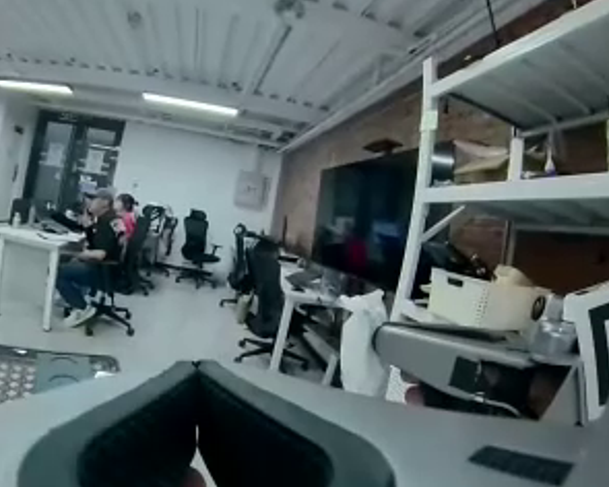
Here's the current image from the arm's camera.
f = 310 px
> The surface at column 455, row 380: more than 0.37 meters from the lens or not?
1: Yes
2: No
2
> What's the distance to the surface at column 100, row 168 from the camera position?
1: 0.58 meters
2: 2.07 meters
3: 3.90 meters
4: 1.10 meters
3
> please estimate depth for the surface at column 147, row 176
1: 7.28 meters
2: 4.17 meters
2
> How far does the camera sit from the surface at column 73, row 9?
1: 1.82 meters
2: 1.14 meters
1
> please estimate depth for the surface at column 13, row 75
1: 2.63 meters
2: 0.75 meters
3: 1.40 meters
1
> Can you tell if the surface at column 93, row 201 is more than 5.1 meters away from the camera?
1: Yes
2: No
2
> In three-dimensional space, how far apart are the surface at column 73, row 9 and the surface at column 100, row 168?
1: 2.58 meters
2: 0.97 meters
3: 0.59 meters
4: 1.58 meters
1
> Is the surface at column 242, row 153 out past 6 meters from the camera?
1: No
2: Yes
1
